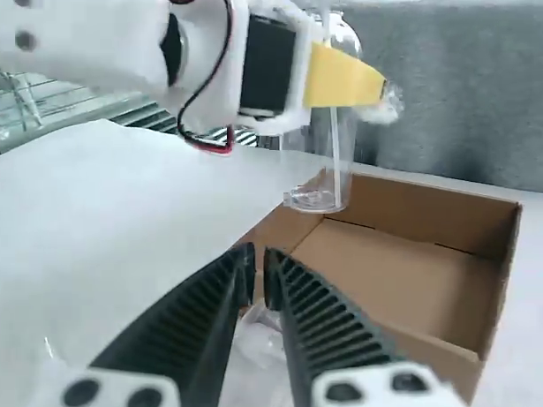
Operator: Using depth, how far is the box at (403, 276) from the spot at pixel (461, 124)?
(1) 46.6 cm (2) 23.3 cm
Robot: (2)
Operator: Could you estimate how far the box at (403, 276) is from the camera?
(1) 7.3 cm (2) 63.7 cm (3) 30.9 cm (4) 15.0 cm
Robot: (3)
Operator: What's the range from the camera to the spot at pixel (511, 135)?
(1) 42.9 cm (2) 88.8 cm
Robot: (1)
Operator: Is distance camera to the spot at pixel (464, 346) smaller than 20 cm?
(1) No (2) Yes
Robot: (1)
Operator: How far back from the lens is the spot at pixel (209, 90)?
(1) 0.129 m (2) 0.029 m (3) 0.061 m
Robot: (1)
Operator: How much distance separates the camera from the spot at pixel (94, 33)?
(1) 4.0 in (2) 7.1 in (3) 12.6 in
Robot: (1)
